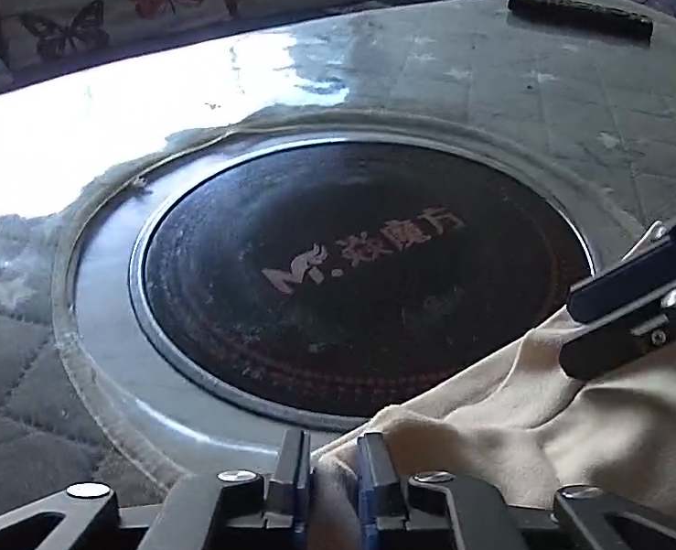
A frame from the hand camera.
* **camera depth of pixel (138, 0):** 160 cm.
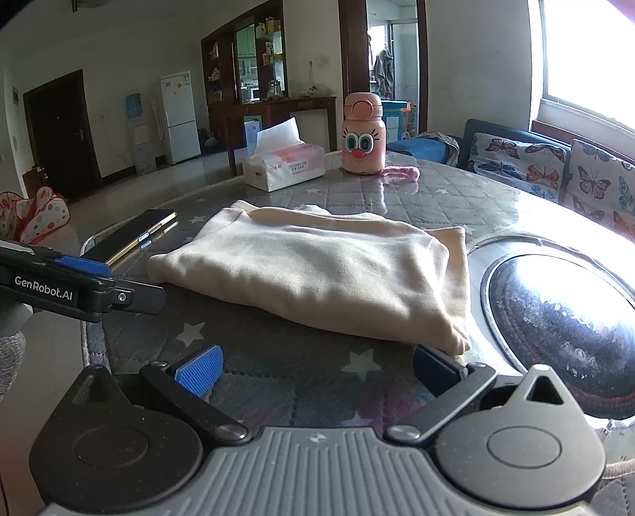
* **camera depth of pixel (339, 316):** 20 cm.
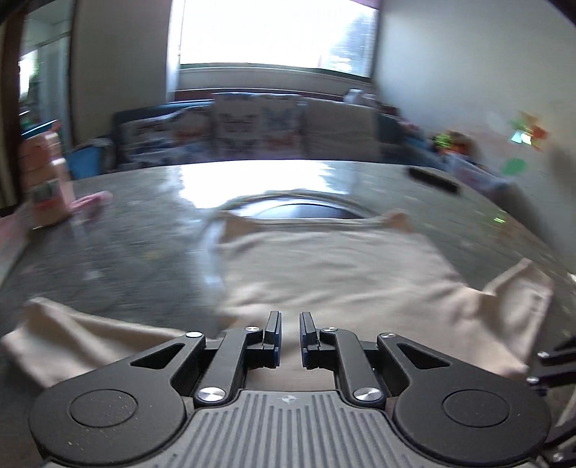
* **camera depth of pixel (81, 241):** 29 cm.
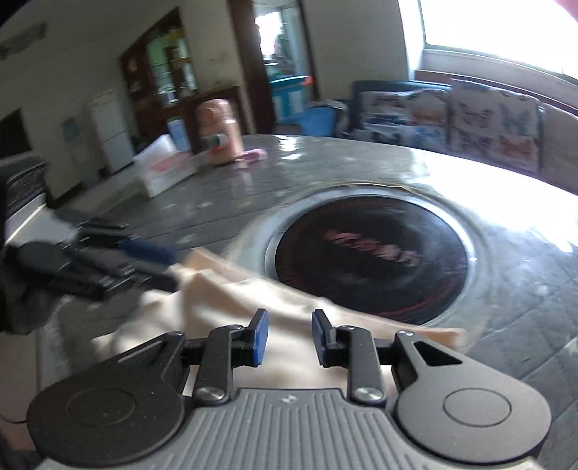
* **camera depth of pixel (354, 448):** 4 cm.
